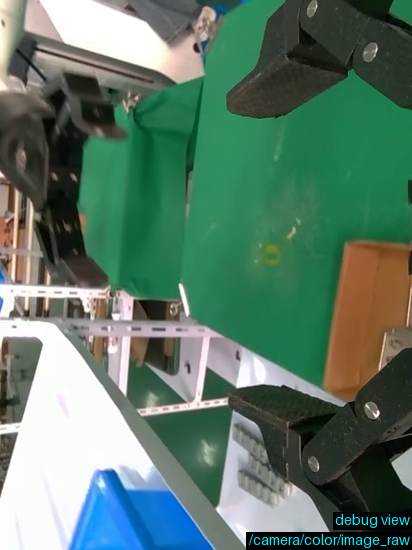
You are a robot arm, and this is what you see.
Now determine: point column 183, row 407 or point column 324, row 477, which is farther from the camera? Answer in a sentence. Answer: Of point column 183, row 407 and point column 324, row 477, the one sitting further away is point column 183, row 407.
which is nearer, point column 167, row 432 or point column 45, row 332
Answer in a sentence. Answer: Point column 167, row 432 and point column 45, row 332 differ in depth, and the closer of them is point column 45, row 332.
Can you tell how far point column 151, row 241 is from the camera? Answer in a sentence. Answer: Point column 151, row 241 is at a depth of 1.38 meters.
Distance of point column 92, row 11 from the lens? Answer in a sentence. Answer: In camera coordinates, point column 92, row 11 has a depth of 1.66 meters.
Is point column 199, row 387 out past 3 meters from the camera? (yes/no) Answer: No.
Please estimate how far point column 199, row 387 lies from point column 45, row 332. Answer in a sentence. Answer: In the real scene, point column 199, row 387 and point column 45, row 332 are separated by 1.14 meters, point to point.
